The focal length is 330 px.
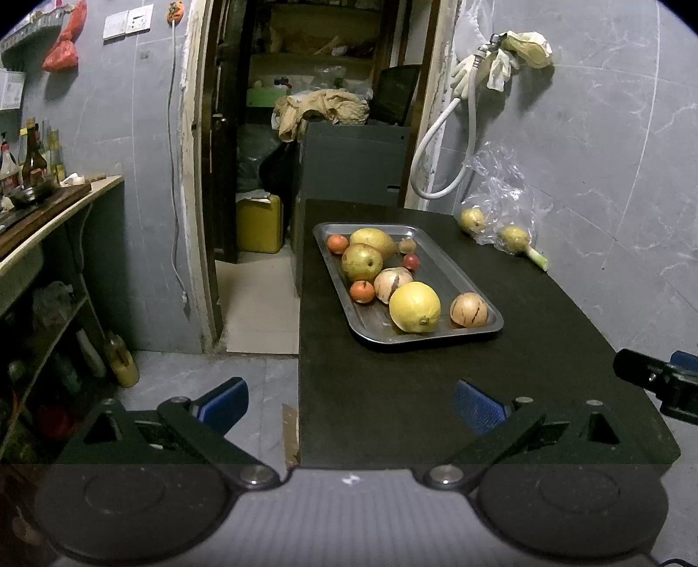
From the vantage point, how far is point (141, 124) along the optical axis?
0.705m

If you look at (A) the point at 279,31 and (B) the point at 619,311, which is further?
(A) the point at 279,31

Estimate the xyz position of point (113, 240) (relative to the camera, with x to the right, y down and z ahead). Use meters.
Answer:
(-0.825, -0.196, 0.883)

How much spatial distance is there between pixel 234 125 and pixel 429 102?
114.2cm

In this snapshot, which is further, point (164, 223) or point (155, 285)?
point (155, 285)

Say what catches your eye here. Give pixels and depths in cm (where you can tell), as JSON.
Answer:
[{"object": "pear", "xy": [361, 262], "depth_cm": 38.9}, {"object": "mango", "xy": [373, 241]}, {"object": "steel tray", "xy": [454, 268], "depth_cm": 47.8}, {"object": "white hose", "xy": [472, 116], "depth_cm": 70.2}, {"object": "black table", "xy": [393, 393], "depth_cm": 28.8}, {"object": "big yellow citrus", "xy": [415, 306], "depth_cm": 33.2}]

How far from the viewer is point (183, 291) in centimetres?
105.2

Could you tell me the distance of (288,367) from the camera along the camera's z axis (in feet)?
4.090

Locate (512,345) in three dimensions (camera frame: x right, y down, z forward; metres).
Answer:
(0.206, 0.062, 0.369)

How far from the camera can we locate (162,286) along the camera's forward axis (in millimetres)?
1026

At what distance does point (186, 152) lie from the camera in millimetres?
801

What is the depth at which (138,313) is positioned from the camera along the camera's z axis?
106.8 centimetres

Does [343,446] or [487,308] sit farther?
[487,308]

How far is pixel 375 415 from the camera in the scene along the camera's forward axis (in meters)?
0.266

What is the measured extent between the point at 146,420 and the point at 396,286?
32.7 cm

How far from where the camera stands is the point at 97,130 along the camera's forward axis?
66.5 cm

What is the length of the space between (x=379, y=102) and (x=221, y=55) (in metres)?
0.878

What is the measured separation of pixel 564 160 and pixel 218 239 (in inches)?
67.30
